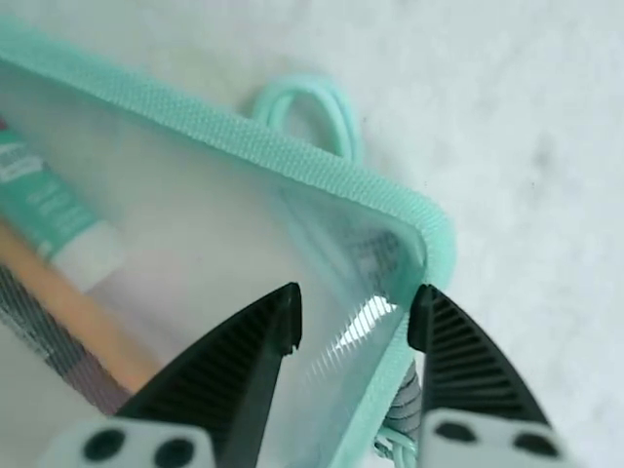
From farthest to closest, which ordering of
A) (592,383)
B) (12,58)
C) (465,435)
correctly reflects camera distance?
(592,383), (12,58), (465,435)

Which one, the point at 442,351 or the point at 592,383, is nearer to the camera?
the point at 442,351

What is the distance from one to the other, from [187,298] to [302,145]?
0.070m

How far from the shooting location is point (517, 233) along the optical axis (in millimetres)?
161

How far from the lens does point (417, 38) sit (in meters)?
0.139

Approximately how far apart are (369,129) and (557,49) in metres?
0.066

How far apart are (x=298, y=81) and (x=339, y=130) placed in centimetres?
2.0

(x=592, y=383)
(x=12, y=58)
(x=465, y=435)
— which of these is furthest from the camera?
(x=592, y=383)

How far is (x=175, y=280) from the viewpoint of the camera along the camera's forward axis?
0.154 meters

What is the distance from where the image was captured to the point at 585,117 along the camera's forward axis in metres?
0.151

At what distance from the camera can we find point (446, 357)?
0.098m

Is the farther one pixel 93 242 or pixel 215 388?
pixel 93 242

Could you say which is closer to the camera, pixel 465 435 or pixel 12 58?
pixel 465 435

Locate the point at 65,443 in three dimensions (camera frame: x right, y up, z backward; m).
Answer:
(-0.042, -0.034, -0.072)

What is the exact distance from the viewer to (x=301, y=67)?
0.139 meters

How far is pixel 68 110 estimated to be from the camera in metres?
0.137

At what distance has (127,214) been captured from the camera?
5.78 inches

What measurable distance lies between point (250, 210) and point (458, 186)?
7.3 cm

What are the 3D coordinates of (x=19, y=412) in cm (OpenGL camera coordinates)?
(-11.4, -6.7, -16.5)

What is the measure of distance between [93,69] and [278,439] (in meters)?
0.143

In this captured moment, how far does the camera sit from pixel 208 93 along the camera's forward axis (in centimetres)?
13.9

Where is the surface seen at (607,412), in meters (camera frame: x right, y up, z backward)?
(0.121, -0.076, -0.186)

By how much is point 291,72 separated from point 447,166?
6.1cm
